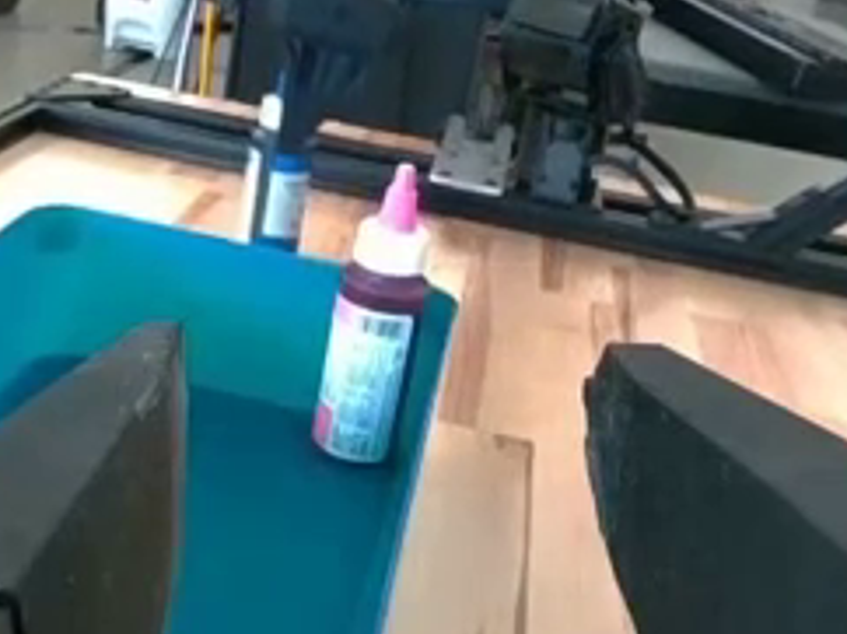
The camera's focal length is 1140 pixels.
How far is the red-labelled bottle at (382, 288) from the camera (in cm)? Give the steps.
Real span ≈ 11.7 cm
Edges: (344, 460), (410, 166)
Span in the image = √((410 - 344)² + (460 - 166)²) = 301 px
Distance = focal length · real span / span in the image = 1140 · 11.7 / 301 = 44.3 cm
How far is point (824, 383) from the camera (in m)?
0.557
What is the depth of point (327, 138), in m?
0.777
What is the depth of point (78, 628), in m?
0.068
